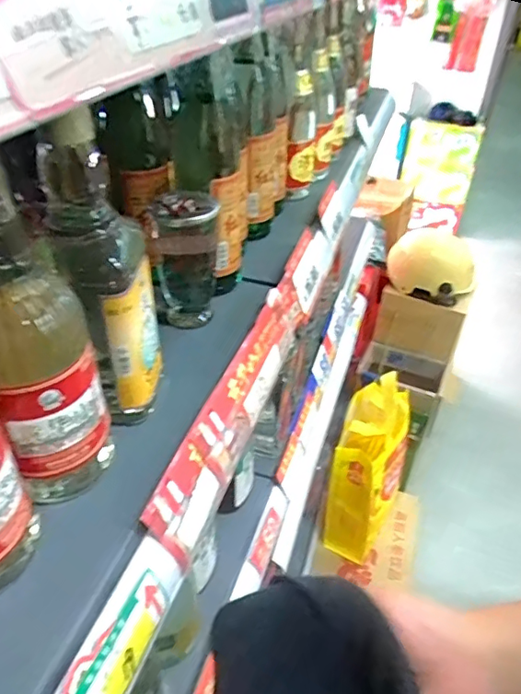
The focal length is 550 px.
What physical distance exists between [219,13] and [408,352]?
1529 mm

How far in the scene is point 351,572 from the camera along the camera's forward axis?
139.3cm

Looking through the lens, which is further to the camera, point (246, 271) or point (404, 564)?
point (404, 564)

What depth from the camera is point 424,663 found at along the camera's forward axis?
0.307 metres

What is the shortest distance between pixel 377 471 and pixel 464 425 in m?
0.660

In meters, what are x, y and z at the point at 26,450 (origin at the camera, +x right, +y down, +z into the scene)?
(-0.139, 0.062, 0.327)

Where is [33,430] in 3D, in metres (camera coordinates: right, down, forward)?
(-0.131, 0.048, 0.318)

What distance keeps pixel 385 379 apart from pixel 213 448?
1.009 metres

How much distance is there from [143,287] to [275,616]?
22.7 centimetres

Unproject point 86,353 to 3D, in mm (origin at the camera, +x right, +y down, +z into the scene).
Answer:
(-106, 4, 336)

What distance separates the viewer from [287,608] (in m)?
0.317

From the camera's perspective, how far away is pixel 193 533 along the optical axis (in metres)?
0.372

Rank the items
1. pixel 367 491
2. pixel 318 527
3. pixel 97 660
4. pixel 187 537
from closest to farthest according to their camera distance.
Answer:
pixel 97 660, pixel 187 537, pixel 367 491, pixel 318 527

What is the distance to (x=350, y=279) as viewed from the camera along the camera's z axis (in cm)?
123.4

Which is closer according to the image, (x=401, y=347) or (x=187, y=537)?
(x=187, y=537)

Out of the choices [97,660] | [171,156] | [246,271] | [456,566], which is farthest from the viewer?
[456,566]

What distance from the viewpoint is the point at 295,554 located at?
127.3 cm

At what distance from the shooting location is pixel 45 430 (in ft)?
1.053

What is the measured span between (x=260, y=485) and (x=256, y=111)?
48.7 cm

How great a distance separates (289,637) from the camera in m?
0.313

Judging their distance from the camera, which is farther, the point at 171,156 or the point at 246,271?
the point at 246,271

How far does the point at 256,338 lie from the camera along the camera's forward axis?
1.616 ft

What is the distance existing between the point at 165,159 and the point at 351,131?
1.688 ft
